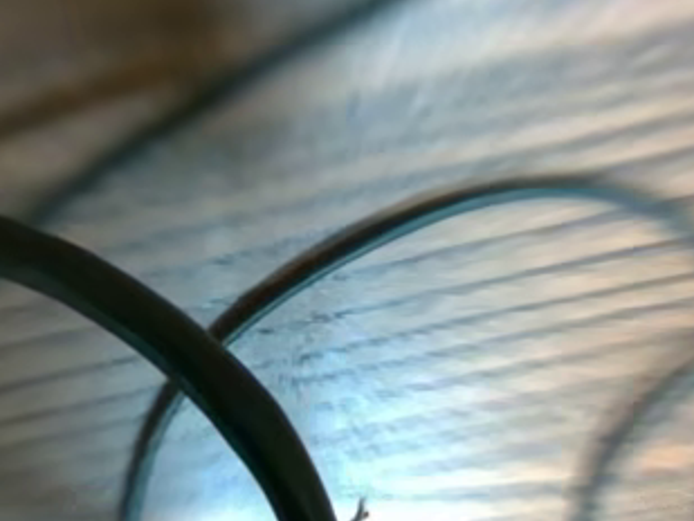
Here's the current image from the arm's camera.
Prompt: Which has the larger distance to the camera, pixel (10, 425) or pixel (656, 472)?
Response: pixel (656, 472)

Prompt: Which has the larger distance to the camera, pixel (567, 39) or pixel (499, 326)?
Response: pixel (499, 326)

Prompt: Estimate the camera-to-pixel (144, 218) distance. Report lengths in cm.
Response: 12.3

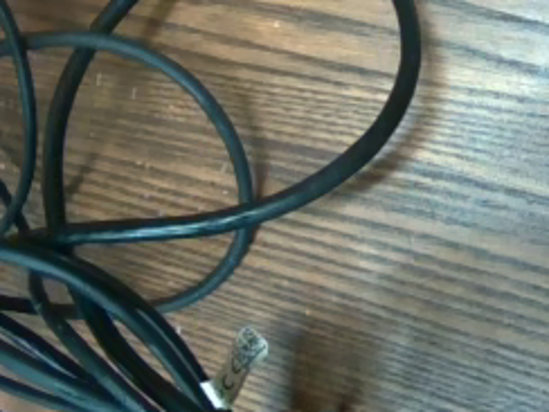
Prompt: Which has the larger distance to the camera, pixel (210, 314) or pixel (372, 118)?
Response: pixel (210, 314)

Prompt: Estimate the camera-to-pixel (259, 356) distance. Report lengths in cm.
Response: 20.1

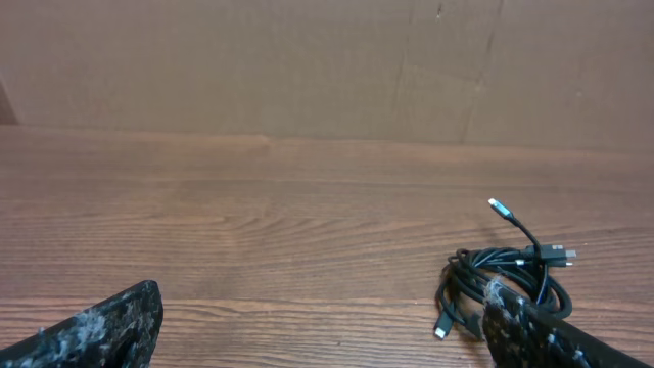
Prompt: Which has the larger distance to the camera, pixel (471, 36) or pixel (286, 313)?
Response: pixel (471, 36)

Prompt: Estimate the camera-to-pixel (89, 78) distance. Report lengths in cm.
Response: 55.6

